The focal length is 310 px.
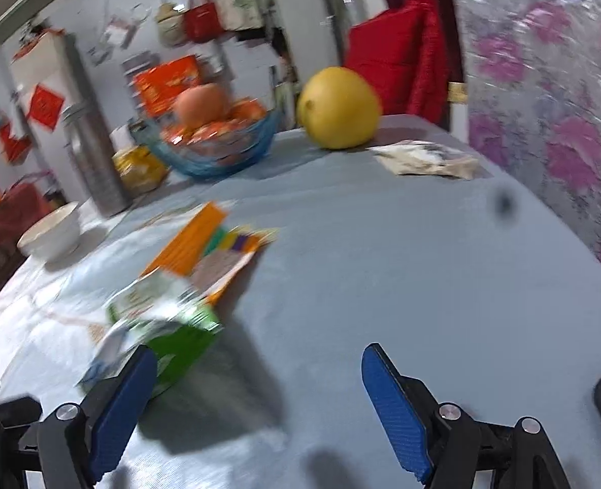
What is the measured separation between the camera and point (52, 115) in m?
1.63

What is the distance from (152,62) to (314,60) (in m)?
1.13

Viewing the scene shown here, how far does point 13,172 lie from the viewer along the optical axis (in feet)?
5.99

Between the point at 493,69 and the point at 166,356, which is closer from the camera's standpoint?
the point at 166,356

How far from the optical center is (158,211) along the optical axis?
0.41 meters

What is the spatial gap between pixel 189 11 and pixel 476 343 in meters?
2.36

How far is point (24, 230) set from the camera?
1.23m

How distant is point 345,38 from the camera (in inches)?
68.02

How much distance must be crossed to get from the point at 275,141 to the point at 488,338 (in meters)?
0.50

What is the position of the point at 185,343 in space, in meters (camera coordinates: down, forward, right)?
(0.052, 0.150, -0.060)

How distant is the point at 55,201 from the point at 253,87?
1.86 m

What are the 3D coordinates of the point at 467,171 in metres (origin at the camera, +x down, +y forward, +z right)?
(-0.083, 0.306, 0.188)

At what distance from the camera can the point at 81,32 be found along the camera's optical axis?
155.6 cm

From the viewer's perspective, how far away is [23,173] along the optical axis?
1.95m

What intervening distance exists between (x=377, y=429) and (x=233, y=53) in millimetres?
2325

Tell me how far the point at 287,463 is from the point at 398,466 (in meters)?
0.05

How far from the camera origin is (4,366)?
18.9cm

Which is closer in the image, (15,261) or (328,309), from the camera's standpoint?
(328,309)

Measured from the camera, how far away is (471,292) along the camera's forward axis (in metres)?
0.18

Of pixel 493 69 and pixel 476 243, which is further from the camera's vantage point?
pixel 493 69

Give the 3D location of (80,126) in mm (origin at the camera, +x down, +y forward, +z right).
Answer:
(-197, 379, -339)

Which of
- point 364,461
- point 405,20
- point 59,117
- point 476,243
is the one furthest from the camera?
point 59,117

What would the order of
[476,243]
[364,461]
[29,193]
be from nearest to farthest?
[364,461] < [476,243] < [29,193]
